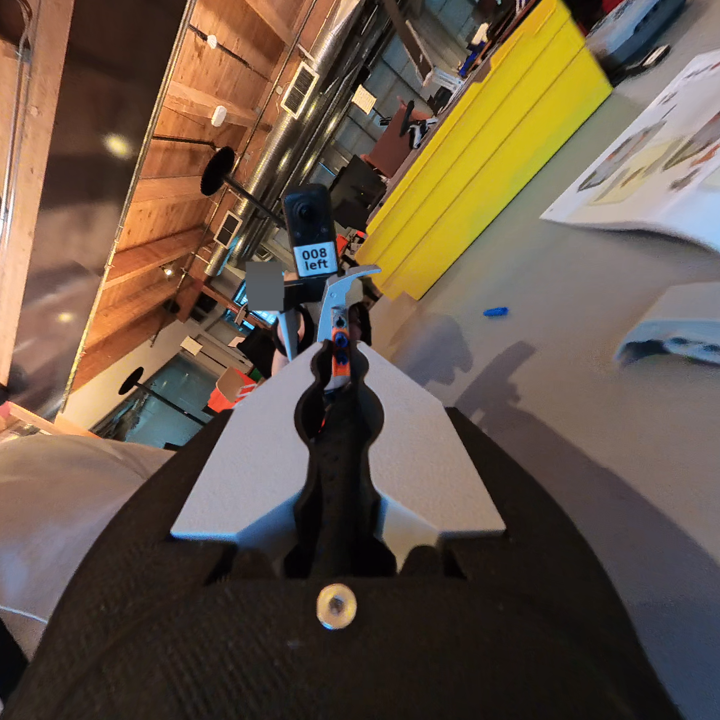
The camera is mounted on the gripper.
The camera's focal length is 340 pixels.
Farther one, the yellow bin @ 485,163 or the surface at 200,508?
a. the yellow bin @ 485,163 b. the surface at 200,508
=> a
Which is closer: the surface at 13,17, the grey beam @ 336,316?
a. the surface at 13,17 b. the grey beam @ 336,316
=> b
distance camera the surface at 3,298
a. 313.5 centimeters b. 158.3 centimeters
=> a
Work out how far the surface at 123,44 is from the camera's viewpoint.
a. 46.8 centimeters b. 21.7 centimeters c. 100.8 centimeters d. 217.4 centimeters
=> d
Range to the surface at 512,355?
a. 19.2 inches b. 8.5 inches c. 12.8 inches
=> b
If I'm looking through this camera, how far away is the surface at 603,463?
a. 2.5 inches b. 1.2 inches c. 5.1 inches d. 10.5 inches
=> c
